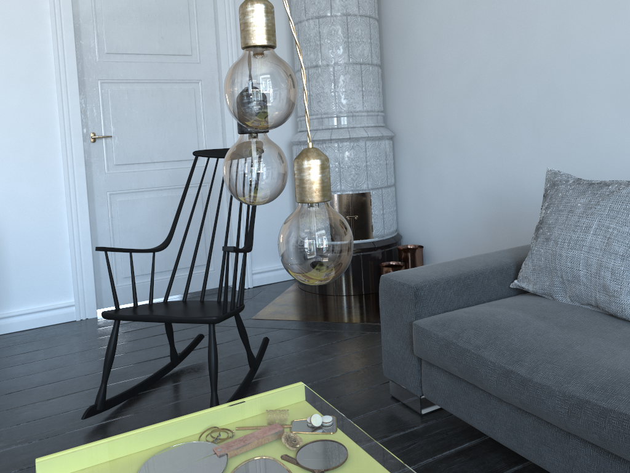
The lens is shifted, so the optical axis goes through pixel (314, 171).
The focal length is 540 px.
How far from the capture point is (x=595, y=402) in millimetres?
1292

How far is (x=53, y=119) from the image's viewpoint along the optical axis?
3290mm

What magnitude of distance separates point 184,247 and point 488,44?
2347 mm

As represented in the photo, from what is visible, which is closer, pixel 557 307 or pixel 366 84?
pixel 557 307

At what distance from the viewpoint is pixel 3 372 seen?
2.59m

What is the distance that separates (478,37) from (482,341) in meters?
1.95

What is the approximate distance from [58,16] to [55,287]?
1.65 meters

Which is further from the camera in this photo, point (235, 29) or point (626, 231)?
point (235, 29)

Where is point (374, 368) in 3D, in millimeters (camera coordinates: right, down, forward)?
(261, 863, 2378)

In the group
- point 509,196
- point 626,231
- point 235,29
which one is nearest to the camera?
point 626,231

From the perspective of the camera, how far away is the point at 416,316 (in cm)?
191

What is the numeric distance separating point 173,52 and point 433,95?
1.76m

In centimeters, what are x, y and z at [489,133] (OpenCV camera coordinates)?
(99, -21, 306)

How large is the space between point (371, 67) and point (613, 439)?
274 cm

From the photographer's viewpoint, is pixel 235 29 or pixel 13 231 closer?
pixel 13 231

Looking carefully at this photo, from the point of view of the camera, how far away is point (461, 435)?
181 cm

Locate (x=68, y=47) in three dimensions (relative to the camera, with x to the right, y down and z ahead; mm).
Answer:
(-1499, -758, 3296)

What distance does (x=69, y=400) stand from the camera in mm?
2246

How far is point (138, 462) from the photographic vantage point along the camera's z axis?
8.81 m

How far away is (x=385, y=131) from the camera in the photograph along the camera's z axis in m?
3.65

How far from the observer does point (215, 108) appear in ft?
12.5

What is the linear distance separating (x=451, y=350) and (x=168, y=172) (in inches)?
98.0

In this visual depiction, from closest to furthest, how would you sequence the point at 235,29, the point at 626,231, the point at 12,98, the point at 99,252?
the point at 626,231 → the point at 12,98 → the point at 99,252 → the point at 235,29
